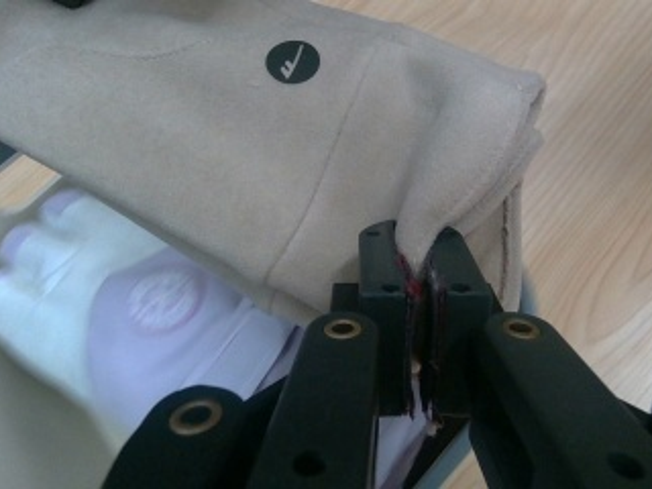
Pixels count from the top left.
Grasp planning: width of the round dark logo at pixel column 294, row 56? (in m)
roughly 0.016 m
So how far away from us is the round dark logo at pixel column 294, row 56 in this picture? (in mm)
roughly 135 mm
